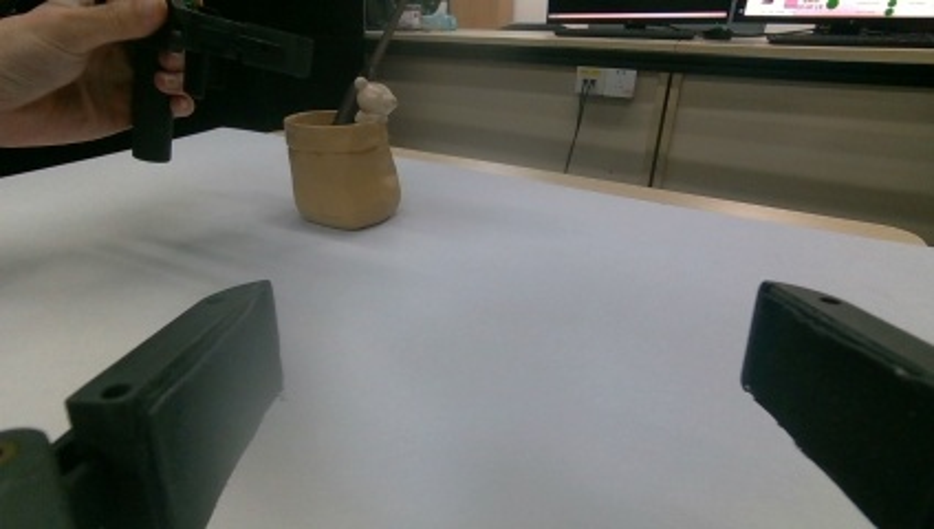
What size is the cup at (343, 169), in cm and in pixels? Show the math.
Physical span ≈ 7.3 cm
Edges: (338, 127), (352, 228)
Span in the image = √((352 - 338)² + (228 - 127)²) = 102 px
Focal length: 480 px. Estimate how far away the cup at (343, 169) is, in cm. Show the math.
Depth = focal length · physical span / span in the image = 480 · 7.3 / 102 = 34.4 cm
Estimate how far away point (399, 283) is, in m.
0.298
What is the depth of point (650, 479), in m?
0.174
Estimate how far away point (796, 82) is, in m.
1.210
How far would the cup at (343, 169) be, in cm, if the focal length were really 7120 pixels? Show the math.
Depth = focal length · physical span / span in the image = 7120 · 7.3 / 102 = 509.6 cm
